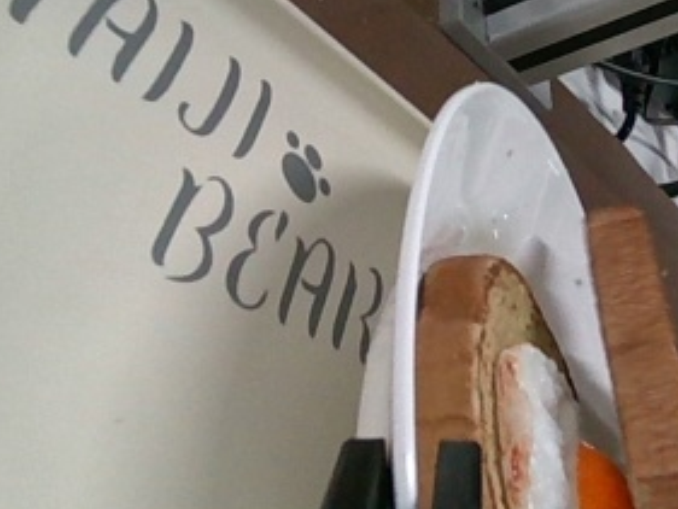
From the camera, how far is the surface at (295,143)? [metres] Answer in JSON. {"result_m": 0.258}
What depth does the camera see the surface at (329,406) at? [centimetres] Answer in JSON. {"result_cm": 24.2}
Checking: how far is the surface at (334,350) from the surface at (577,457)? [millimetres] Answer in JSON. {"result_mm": 68}
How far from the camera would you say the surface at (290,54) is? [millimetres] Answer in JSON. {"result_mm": 263}
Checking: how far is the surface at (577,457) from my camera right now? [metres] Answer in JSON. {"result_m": 0.216}
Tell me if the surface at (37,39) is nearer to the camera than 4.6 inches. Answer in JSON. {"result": false}
